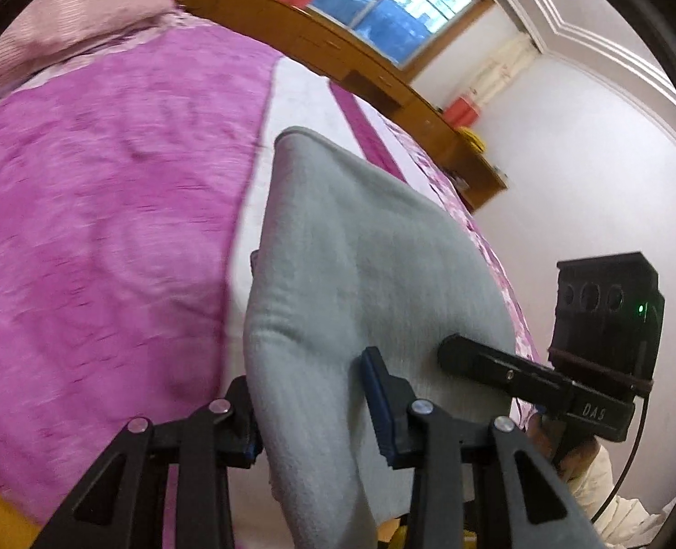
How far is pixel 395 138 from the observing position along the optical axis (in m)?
1.181

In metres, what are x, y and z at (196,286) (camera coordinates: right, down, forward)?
(-0.111, 0.009, 0.201)

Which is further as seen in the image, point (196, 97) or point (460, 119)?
point (460, 119)

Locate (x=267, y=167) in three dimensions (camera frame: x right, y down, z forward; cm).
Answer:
(-10.0, -15.7, 37.8)

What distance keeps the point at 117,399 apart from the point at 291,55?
94.18 inches

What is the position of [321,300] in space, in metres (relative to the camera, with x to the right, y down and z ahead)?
(-0.006, 0.010, 0.107)

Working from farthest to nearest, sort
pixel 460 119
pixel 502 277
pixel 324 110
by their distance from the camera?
pixel 460 119 → pixel 502 277 → pixel 324 110

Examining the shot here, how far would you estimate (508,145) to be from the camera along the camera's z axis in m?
2.068

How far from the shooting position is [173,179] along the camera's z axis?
0.243 m

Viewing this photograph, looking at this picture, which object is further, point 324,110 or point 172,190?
point 324,110

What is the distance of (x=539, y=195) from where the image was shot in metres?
1.780

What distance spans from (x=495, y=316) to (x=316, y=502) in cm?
14.5

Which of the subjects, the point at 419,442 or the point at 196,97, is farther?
the point at 196,97

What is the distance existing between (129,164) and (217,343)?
21.0cm

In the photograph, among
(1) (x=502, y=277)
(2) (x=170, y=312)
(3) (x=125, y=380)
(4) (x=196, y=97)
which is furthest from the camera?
(1) (x=502, y=277)

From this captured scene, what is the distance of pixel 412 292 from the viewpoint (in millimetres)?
135

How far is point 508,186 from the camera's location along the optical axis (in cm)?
202.9

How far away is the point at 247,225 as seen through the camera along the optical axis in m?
0.280

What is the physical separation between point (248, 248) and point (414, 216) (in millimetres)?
170

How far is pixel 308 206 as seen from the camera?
0.117 meters

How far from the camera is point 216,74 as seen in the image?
465 millimetres

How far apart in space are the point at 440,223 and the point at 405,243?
1.34 inches

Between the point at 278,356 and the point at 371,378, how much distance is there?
35 millimetres
